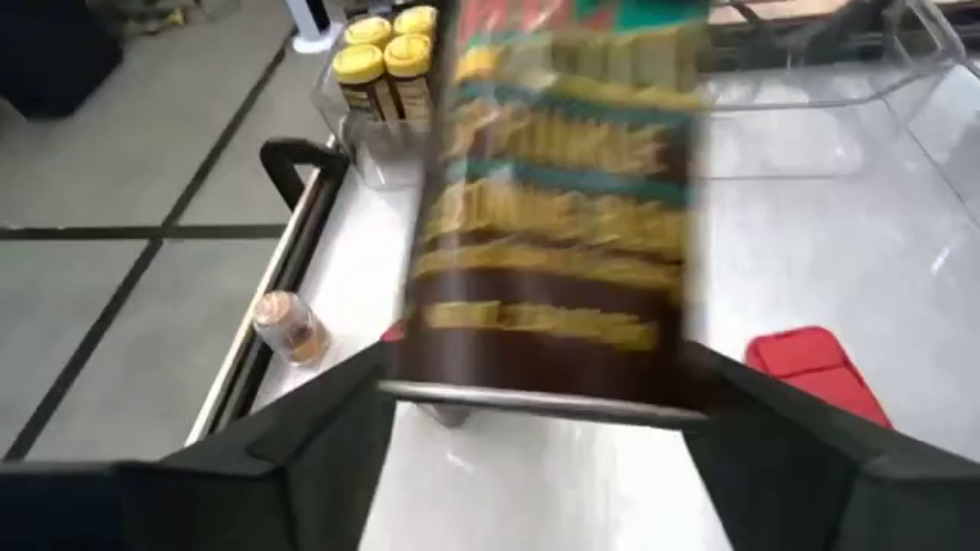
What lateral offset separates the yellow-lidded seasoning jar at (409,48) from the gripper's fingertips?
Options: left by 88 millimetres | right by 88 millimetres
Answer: left by 88 millimetres
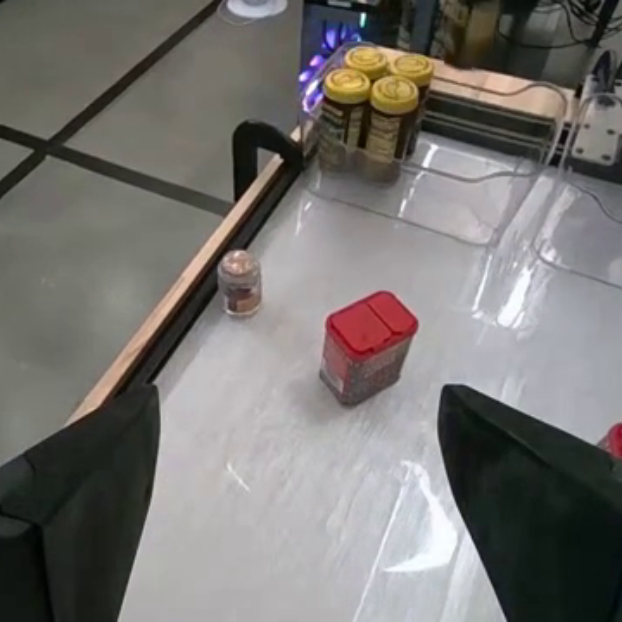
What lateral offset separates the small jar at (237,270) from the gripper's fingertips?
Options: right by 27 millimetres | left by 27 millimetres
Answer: left by 27 millimetres
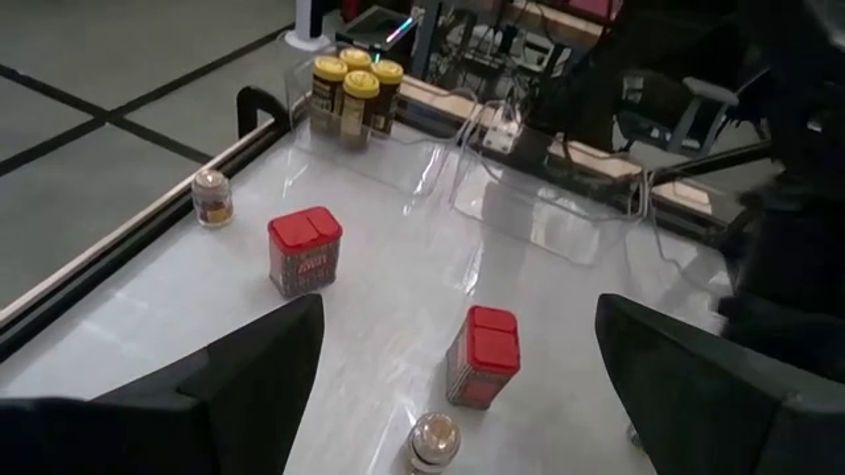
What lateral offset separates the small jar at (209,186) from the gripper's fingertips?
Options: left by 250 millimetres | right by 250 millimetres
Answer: left by 250 millimetres
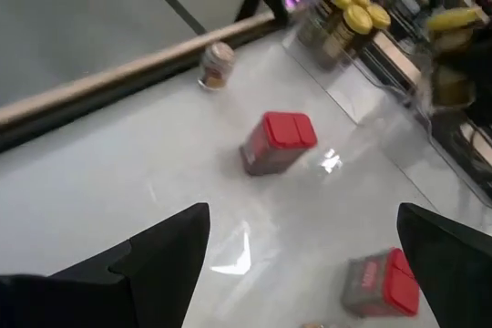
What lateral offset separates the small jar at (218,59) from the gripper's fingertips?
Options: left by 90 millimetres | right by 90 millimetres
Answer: left by 90 millimetres
